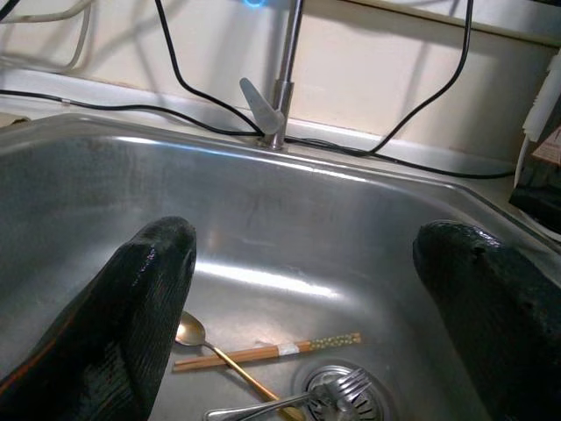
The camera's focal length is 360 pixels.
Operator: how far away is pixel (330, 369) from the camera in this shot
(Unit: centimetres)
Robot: 40.5 centimeters
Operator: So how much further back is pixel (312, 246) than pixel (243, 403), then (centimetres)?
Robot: 14.2 centimeters
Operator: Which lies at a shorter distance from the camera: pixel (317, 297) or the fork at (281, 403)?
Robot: the fork at (281, 403)
